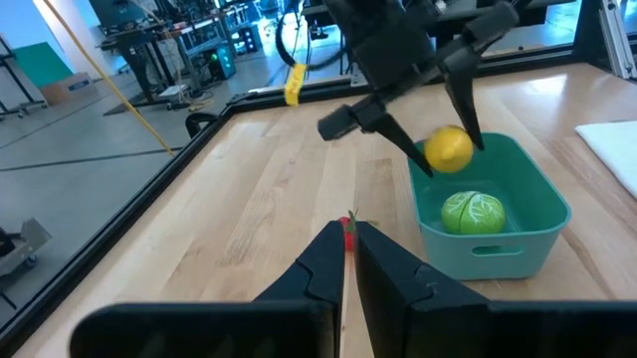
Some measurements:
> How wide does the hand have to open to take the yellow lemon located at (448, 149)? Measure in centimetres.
4.0
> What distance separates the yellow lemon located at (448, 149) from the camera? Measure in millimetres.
267
